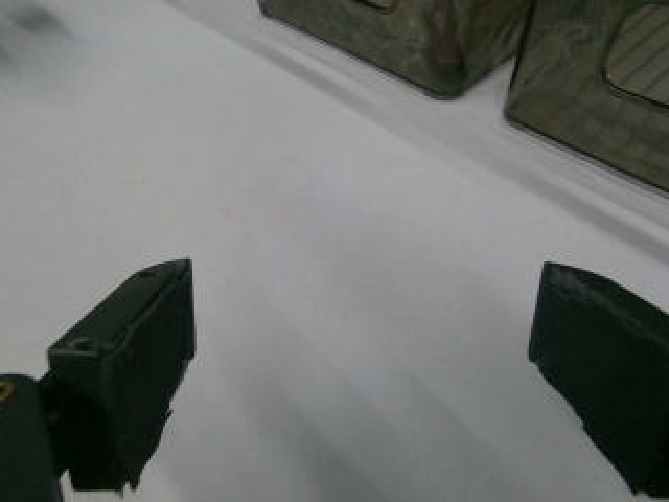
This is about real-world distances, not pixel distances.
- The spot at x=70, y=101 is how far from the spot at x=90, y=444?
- 233 millimeters
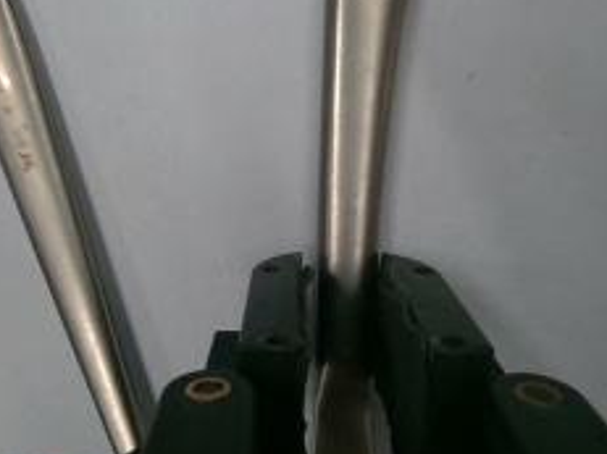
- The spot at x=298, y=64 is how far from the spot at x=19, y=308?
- 72 millimeters
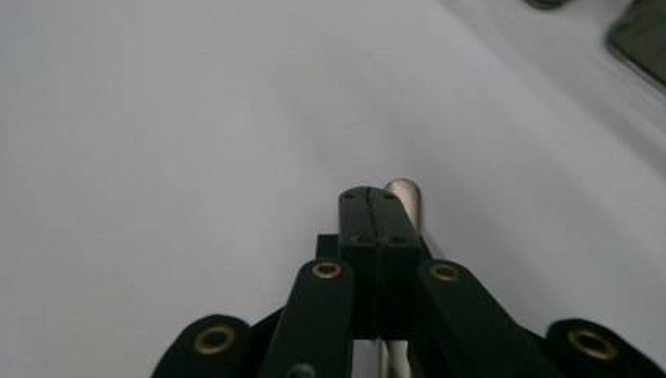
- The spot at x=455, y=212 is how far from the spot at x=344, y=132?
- 48 millimeters
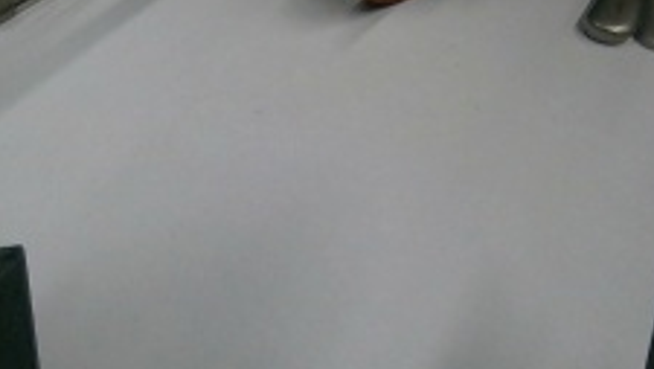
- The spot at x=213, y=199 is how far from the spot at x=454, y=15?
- 123 millimeters
